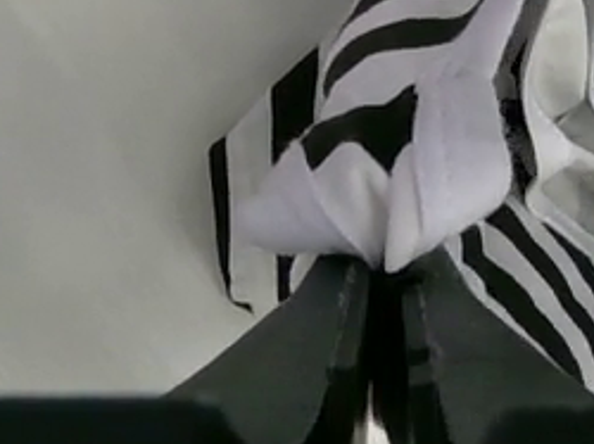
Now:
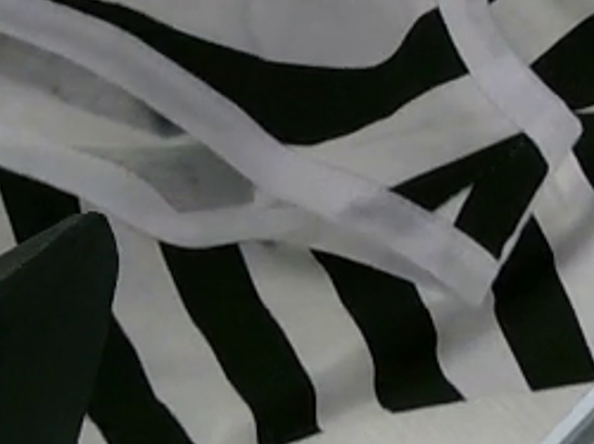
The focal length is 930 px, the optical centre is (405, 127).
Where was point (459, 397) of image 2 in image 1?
hidden
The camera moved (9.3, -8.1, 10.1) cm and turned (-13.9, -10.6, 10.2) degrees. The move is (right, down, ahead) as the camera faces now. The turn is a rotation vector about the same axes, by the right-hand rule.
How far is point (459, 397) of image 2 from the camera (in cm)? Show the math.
In image 1: hidden, so can't triangulate
Depth ≈ 26.1 cm
